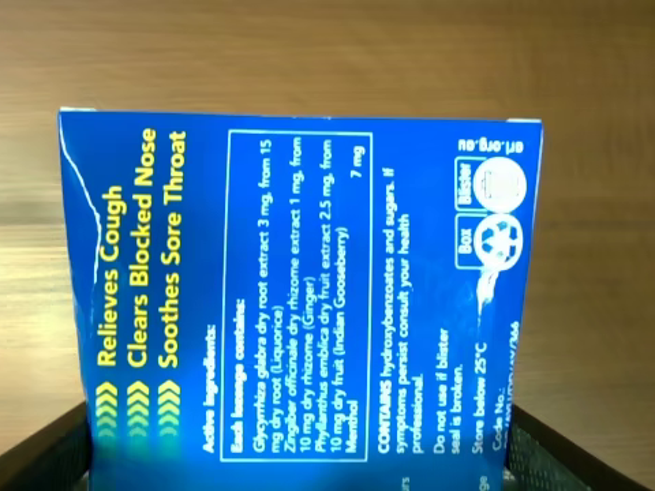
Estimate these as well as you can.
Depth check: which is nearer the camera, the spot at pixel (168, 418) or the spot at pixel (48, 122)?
spot at pixel (168, 418)
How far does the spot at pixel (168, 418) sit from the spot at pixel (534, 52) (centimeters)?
28.4
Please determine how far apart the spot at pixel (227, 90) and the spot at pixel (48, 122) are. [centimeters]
10.9
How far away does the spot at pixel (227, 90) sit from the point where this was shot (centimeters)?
26.0
